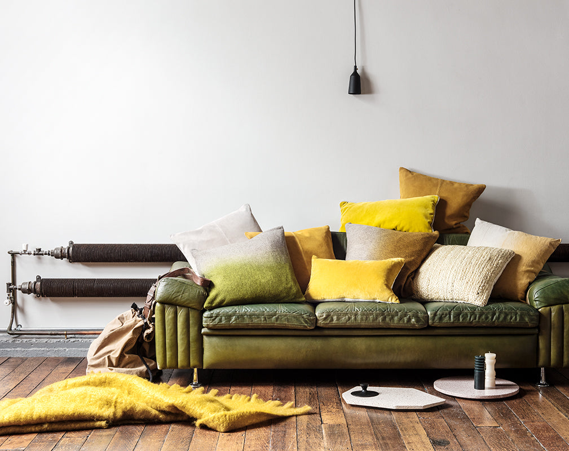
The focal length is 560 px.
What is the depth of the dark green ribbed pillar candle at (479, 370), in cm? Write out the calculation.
Endpoints: (479, 355), (479, 389)
Actual size ≈ 18.4 cm
Size in the image = 389 − 355 = 34 px
Distance = focal length × actual size / size in the image = 560 × 18.4 / 34 = 303.1 cm
